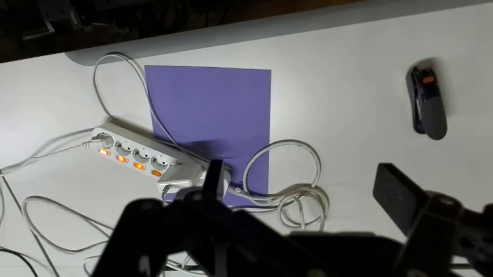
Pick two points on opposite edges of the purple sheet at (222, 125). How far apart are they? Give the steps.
Actual size ~ 23.0 cm
Edge pixels: (164, 124), (269, 127)
Size in the image = sqrt((269 - 164)**2 + (127 - 124)**2) = 105 px
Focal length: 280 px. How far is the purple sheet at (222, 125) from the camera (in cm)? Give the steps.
Depth = focal length * actual size / size in the image = 280 * 23.0 / 105 = 61.3 cm
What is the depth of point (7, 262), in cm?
88.8
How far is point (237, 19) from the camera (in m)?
1.192
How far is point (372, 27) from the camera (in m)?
0.492
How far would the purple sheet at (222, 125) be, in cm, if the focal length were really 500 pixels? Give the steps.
Depth = focal length * actual size / size in the image = 500 * 23.0 / 105 = 109.5 cm
